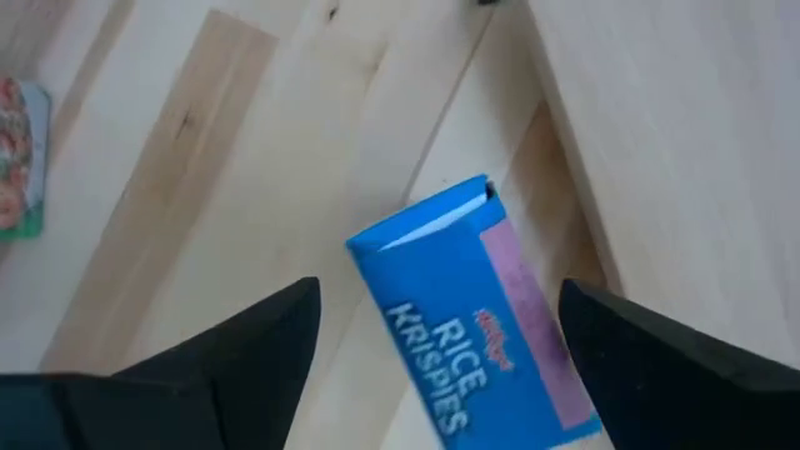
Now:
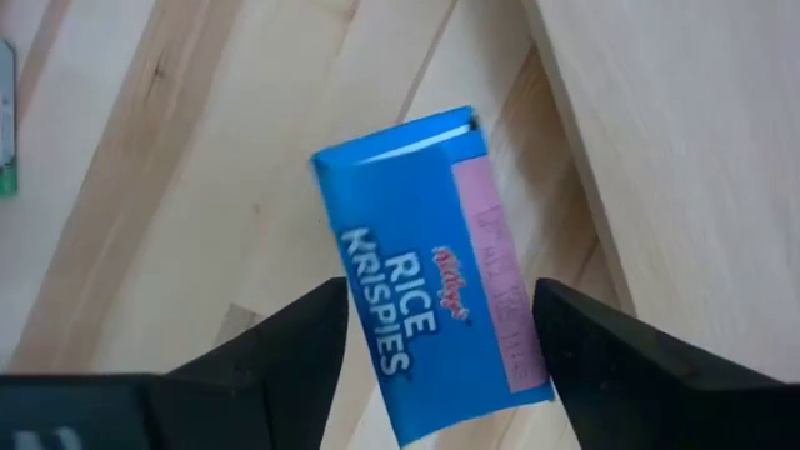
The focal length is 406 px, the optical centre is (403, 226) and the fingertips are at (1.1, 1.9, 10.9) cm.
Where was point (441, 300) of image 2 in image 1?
[488, 356]
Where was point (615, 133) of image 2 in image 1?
[624, 189]
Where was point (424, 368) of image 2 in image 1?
[482, 421]
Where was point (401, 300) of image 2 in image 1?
[452, 363]
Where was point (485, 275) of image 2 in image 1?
[524, 327]
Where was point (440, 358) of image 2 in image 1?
[495, 409]
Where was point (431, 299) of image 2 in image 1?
[479, 357]
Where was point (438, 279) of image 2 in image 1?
[482, 338]
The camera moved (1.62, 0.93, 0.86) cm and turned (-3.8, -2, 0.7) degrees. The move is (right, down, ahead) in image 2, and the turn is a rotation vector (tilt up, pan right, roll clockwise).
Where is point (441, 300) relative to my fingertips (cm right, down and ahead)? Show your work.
In image 1: (488, 356)
Lens distortion: small
Corrected for the turn = (488, 356) rotated by (3.8, 2, -0.7) degrees = (503, 327)
Shift in x = 503 - 441 = 62 px
Pixels from centre = 503 - 403 = 100 px
Depth = (focal length * move right - pixels from centre * move ahead) / shift = (406 * 1.62 - 100 * 0.86) / 62 = (657.72 - 86) / 62 = 571.72 / 62 = 9.2 cm
Right of the camera = (x - centre x) * depth / focal length = (441 - 403) * 9.2 / 406 = 0.9 cm
Down from the camera = (y - centre y) * depth / focal length = (300 - 226) * 9.2 / 406 = 1.7 cm
From the fingertips = (right, down, depth) - fingertips = (0.9, 1.7, 9.2) - (1.1, 1.9, 10.9) = (-0.2, -0.2, -1.7) cm
Between the fingers? yes
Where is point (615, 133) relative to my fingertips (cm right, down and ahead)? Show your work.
In image 1: (624, 189)
Lens distortion: small
Corrected for the turn = (624, 189) rotated by (3.8, 2, -0.7) degrees = (644, 158)
Shift in x = 644 - 615 = 29 px
Pixels from centre = 644 - 403 = 241 px
Depth = (focal length * move right - pixels from centre * move ahead) / shift = (406 * 1.62 - 241 * 0.86) / 29 = (657.72 - 207.26) / 29 = 450.46 / 29 = 15.5 cm
Right of the camera = (x - centre x) * depth / focal length = (615 - 403) * 15.5 / 406 = 8.1 cm
Down from the camera = (y - centre y) * depth / focal length = (133 - 226) * 15.5 / 406 = -3.6 cm
From the fingertips = (right, down, depth) - fingertips = (8.1, -3.6, 15.5) - (1.1, 1.9, 10.9) = (7.0, -5.5, 4.6) cm
Between the fingers? no
